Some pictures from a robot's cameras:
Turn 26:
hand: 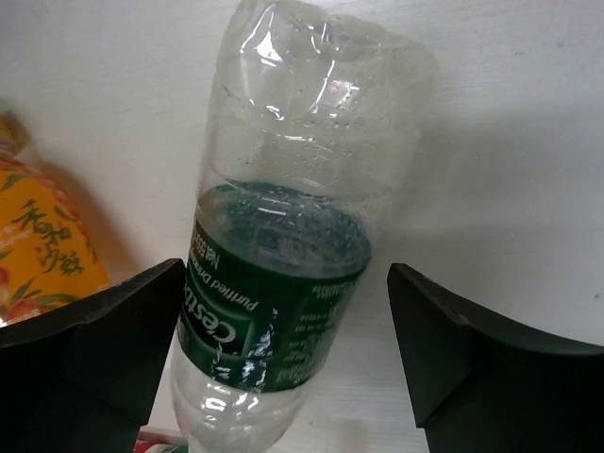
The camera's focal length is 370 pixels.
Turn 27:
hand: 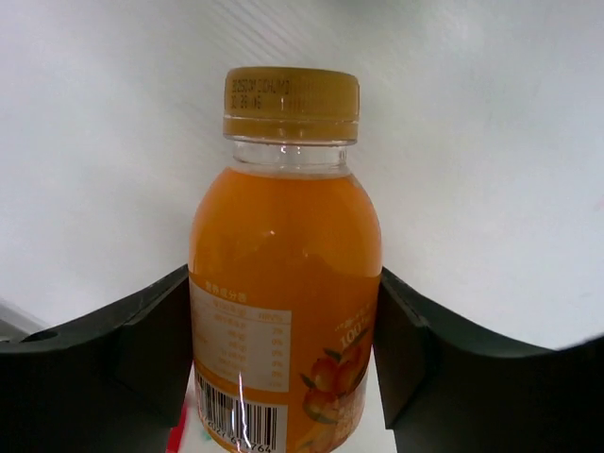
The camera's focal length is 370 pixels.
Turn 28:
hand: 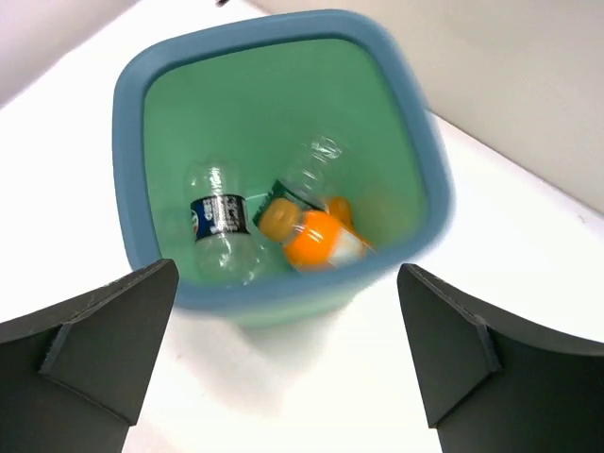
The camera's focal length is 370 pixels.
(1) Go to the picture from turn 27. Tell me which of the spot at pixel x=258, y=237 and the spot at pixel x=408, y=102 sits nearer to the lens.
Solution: the spot at pixel x=258, y=237
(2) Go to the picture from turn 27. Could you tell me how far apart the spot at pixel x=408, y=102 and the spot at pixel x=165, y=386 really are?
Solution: 6 inches
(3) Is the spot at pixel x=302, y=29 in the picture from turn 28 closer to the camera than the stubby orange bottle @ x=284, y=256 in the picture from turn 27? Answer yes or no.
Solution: no
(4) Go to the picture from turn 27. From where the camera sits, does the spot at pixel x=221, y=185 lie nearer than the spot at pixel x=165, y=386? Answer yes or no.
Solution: no
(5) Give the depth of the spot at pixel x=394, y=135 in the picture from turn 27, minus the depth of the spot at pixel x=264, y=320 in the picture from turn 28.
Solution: -9 inches
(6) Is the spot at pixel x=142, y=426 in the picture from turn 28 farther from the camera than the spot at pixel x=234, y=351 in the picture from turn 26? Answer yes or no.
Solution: yes
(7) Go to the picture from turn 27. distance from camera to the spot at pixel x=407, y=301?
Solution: 4 inches
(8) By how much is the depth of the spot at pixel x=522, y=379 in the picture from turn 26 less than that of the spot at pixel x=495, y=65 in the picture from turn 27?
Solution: 4 inches
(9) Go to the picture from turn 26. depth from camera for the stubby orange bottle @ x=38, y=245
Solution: 6 inches
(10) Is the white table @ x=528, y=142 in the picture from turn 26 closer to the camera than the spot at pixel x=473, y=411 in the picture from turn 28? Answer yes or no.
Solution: no
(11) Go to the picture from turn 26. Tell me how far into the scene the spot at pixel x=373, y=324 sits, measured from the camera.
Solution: 7 inches
